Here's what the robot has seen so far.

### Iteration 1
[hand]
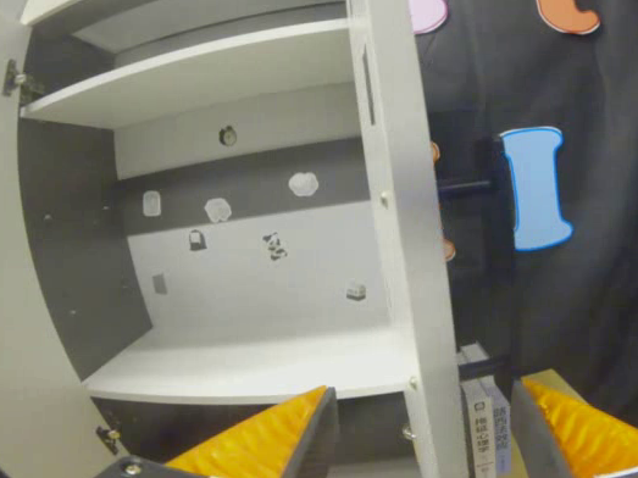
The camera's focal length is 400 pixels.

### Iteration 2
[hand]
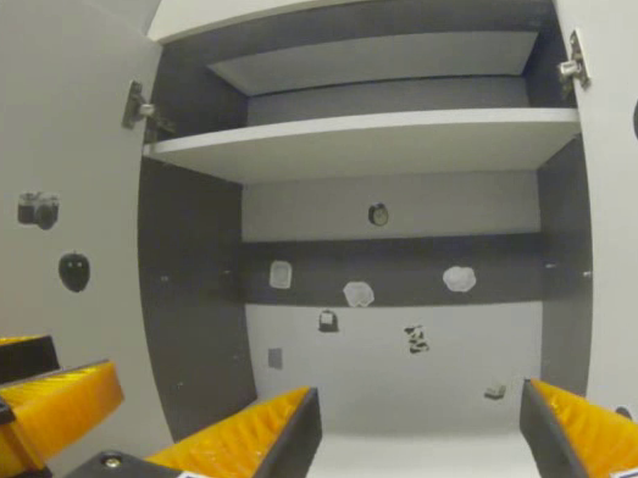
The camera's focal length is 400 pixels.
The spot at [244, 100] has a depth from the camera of 68.7 centimeters.
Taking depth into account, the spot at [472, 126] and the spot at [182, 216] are 40.6 centimeters apart.
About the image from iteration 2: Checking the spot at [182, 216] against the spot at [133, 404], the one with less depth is the spot at [133, 404].
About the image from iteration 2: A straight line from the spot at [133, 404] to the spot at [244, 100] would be 58.9 centimeters long.
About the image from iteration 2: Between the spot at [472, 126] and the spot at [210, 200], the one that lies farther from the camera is the spot at [210, 200].
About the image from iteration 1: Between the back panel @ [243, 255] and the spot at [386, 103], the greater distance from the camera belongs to the back panel @ [243, 255].
